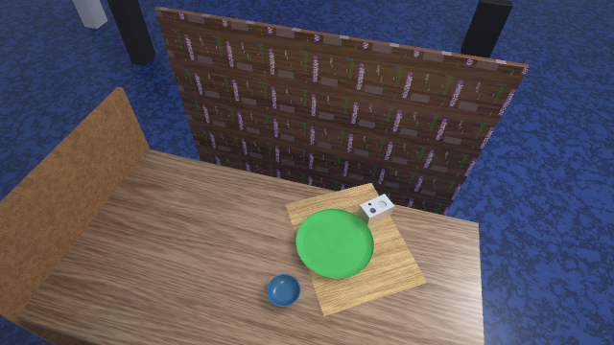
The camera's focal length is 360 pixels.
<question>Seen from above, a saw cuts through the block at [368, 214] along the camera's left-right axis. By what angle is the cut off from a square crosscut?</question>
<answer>approximately 60°</answer>
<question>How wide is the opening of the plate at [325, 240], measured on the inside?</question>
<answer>approximately 23.6 centimeters</answer>
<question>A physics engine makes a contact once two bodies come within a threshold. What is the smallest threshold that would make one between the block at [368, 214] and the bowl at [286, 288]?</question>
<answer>approximately 29.3 centimeters</answer>
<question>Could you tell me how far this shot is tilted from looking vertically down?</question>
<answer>approximately 40°</answer>
